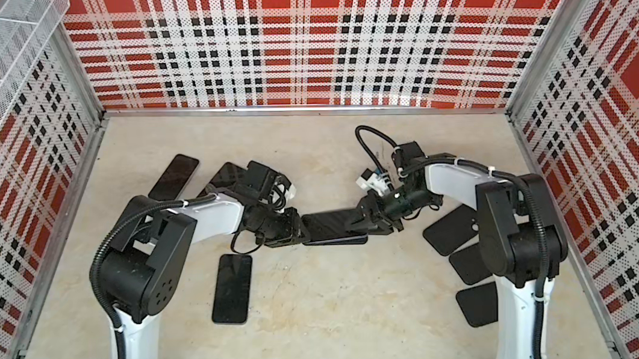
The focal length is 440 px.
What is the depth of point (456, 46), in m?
1.128
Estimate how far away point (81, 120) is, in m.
1.214
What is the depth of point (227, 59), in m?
1.157
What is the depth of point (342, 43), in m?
1.131
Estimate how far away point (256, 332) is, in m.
0.858
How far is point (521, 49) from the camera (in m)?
1.123
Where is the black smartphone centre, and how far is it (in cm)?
(230, 305), 88.3 cm
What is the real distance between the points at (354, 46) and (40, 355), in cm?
96.7
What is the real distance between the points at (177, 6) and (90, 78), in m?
0.339
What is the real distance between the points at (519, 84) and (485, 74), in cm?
9.9
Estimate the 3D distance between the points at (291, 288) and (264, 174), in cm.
26.2
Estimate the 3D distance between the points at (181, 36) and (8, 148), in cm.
46.0
